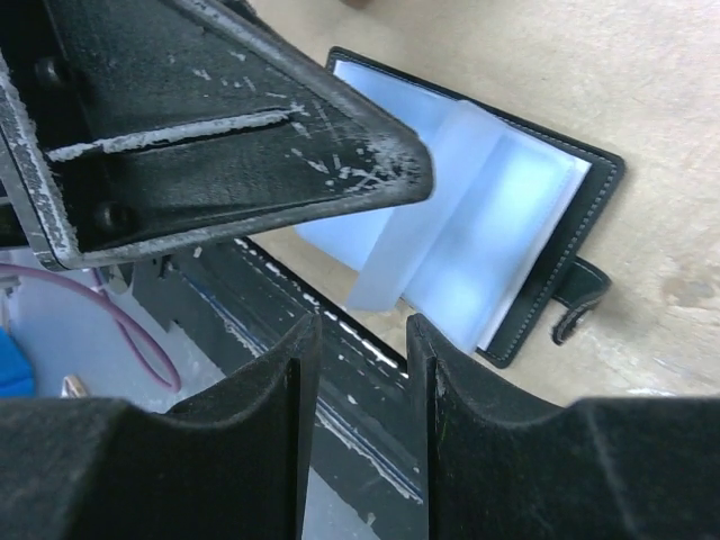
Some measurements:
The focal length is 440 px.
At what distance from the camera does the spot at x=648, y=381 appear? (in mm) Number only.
176
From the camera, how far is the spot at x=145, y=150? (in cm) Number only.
9.7
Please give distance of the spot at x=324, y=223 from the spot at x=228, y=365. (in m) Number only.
0.161
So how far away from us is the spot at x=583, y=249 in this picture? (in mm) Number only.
182
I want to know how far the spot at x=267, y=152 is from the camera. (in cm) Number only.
9.7
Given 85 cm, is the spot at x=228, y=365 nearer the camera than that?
yes
